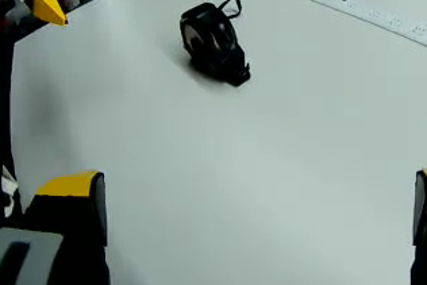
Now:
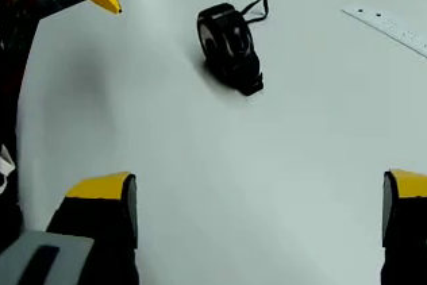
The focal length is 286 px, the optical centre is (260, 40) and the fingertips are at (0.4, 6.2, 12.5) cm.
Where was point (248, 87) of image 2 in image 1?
[236, 79]
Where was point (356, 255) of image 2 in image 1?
[356, 239]
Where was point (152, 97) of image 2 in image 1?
[144, 99]
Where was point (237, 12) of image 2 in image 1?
[218, 10]
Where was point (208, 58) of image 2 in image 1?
[193, 56]
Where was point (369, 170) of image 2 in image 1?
[359, 151]
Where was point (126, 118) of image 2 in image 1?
[121, 121]
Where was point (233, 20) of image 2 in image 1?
[216, 18]
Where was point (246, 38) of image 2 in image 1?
[230, 32]
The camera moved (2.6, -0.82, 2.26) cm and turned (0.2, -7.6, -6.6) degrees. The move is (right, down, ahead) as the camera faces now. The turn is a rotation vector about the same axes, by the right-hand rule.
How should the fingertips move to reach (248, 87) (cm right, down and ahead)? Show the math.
In image 1: (236, 79)
Lens distortion: small
With the camera's turn undone = (236, 79) rotated by (-0.2, 7.6, 6.6) degrees = (270, 79)
Parallax in x = 270 − 248 = 22 px
Pixels from centre = 270 − 260 = 10 px
Depth = (focal length × move right − pixels from centre × move ahead) / parallax = (286 × 2.6 − 10 × 2.26) / 22 = (743.6 − 22.6) / 22 = 721 / 22 = 32.8 cm
Right of the camera = (x − centre x) × depth / focal length = (248 − 260) × 32.8 / 286 = -1.4 cm
Down from the camera = (y − centre y) × depth / focal length = (87 − 40) × 32.8 / 286 = 5.4 cm
From the fingertips = (right, down, depth) − fingertips = (-1.4, 5.4, 32.8) − (0.4, 6.2, 12.5) = (-1.8, -0.8, 20.3) cm
Would closing now pinch that exact spot? no
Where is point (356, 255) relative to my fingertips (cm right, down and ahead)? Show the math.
In image 1: (356, 239)
Lens distortion: too large to triangulate
Depth by eye ≈ 16.6 cm
Right of the camera ≈ 7.4 cm
Down from the camera ≈ 16.7 cm
From the fingertips = (right, down, depth) − fingertips = (7.4, 16.7, 16.6) − (0.4, 6.2, 12.5) = (7.0, 10.5, 4.1) cm
Would closing now pinch that exact spot? no
